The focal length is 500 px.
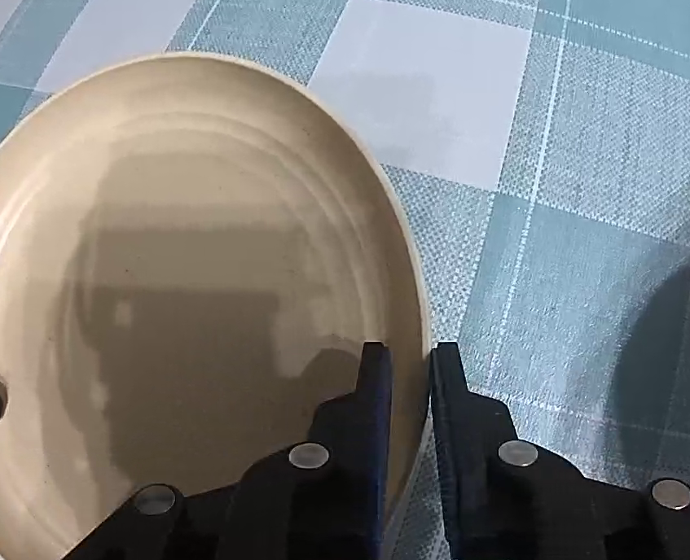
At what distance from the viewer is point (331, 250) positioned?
0.546 feet

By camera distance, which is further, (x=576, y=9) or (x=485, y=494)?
(x=576, y=9)

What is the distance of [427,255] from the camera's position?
0.169 meters

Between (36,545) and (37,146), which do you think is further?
(37,146)

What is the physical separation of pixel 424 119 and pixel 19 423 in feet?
0.651

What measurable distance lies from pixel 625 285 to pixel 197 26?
8.75 inches

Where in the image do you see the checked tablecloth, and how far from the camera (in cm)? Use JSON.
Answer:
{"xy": [464, 39], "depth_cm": 18.7}

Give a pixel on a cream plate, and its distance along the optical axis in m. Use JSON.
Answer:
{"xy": [171, 290], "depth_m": 0.175}

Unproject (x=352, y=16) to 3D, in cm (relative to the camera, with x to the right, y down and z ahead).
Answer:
(0.1, -11.6, 20.0)

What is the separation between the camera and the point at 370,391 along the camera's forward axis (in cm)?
10.0

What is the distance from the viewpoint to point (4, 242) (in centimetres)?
17.6

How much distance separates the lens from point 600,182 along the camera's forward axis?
16.2 cm

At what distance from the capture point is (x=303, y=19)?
0.672 ft

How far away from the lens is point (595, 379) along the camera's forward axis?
0.488 feet

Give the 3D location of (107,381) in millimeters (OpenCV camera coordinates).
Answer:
(-90, 39, 170)

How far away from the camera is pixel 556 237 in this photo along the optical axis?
162 mm

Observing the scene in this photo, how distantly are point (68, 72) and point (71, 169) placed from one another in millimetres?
92

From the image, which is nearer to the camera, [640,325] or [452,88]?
[640,325]

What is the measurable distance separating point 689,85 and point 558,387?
0.139 metres
